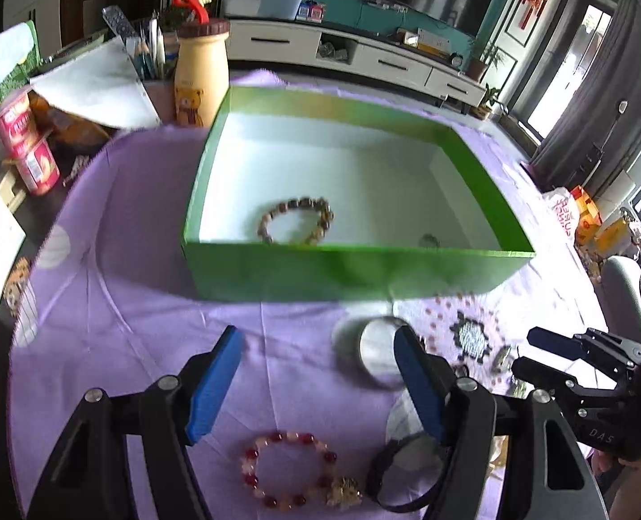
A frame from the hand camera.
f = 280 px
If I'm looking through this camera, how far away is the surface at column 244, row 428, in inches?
5.7 in
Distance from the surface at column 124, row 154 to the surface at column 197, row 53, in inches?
5.6 in
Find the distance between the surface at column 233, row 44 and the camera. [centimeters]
122.9 cm
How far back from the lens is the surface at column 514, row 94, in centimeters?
192.7 cm
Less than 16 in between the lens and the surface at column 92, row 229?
yes
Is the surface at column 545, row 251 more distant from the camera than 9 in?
yes
